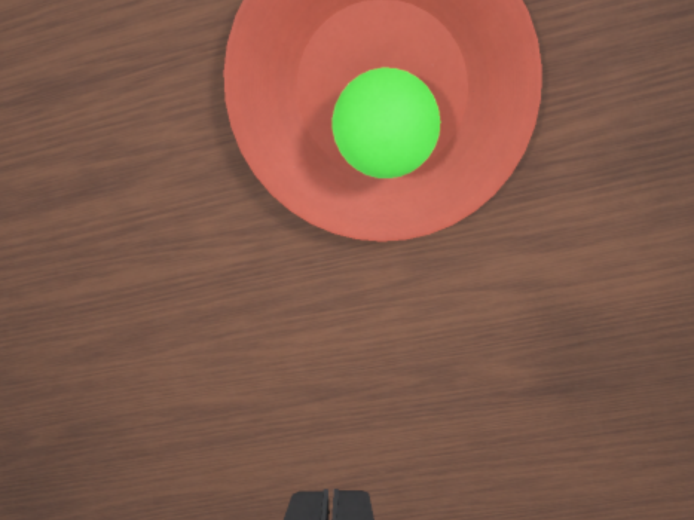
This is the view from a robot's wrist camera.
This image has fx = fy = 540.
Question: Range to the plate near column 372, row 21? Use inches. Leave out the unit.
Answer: 13.4

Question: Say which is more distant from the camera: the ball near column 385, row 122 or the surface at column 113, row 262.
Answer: surface at column 113, row 262

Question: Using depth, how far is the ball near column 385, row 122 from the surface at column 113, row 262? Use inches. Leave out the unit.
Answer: 10.4

